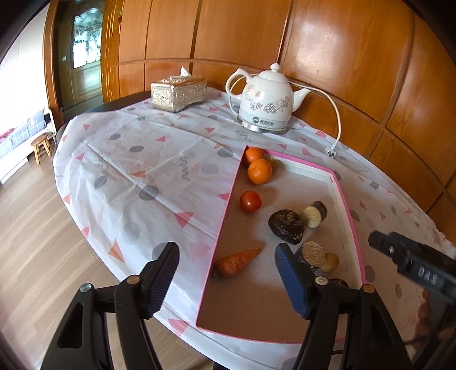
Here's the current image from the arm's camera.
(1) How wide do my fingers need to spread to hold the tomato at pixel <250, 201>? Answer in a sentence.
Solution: To grasp the tomato at pixel <250, 201>, the gripper must open about 0.027 m.
